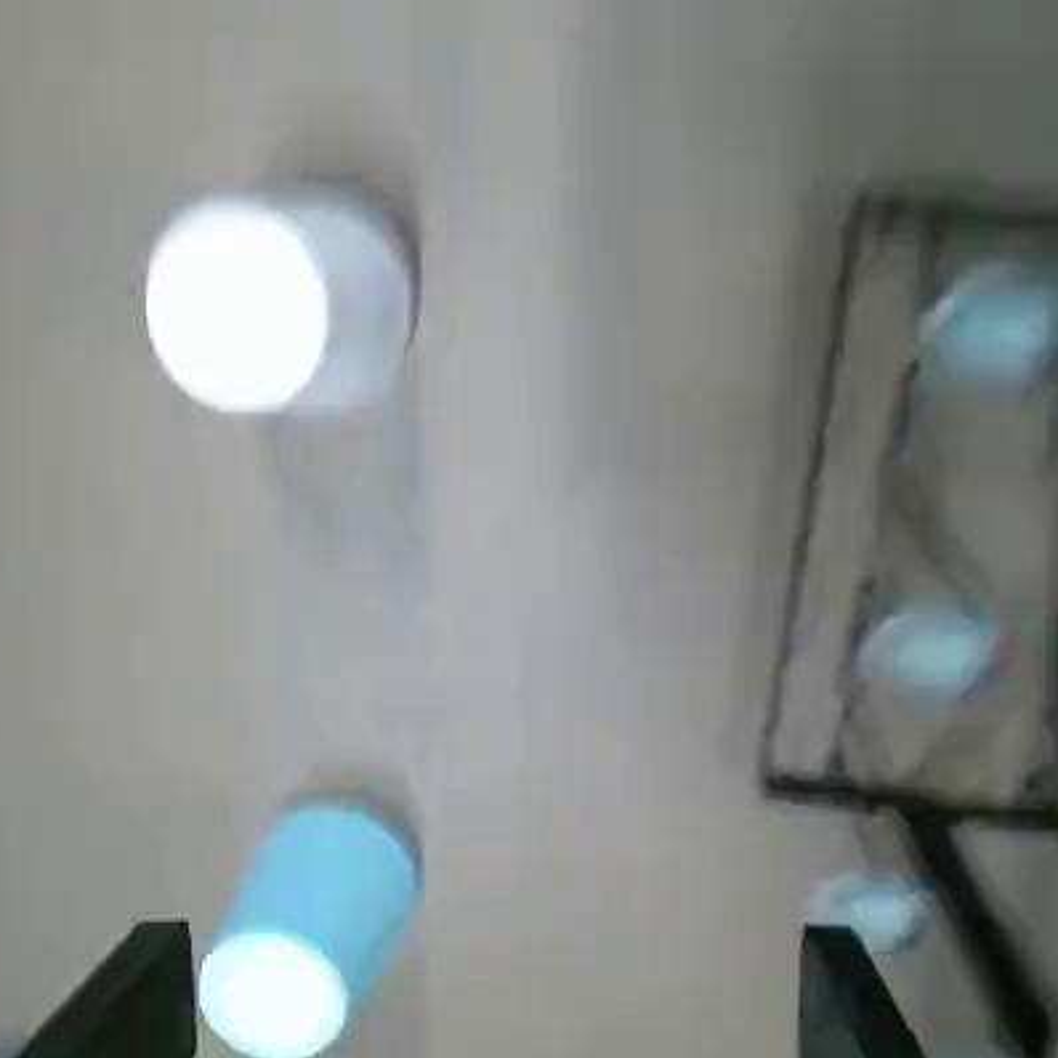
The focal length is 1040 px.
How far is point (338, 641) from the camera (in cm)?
42.9
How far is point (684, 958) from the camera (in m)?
0.457
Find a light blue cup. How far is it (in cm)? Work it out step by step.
Position in the image: (325, 897)
Edge pixels: (248, 1053), (369, 810)
Size in pixels = sqrt((369 - 248)**2 + (1053 - 810)**2) = 271 px
True size ~ 10.6 cm
Distance = focal length * true size / size in pixels = 1040 * 10.6 / 271 = 40.7 cm
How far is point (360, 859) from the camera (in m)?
0.429
